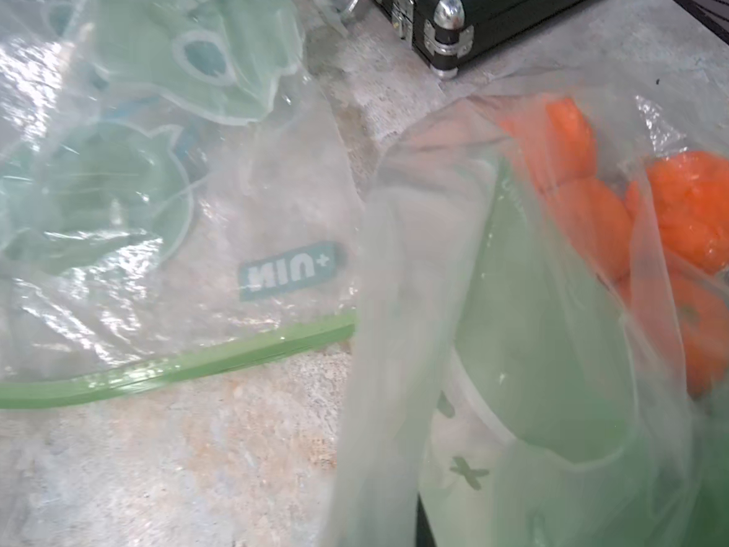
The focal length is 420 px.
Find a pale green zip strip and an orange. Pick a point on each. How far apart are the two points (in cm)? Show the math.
Pale green zip strip: pixel (137, 377), depth ≈ 25.1 cm
Orange: pixel (707, 197), depth ≈ 23.2 cm
Gap in the image plane ≈ 34.2 cm
Depth gap = 25.1 - 23.2 = 1.9 cm
Distance = sqrt(gap in the image plane^2 + depth gap^2) = sqrt(34.2^2 + 1.9^2) = 34.3 cm
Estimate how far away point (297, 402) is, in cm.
24.5
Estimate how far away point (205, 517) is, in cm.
22.3
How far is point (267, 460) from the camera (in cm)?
23.3
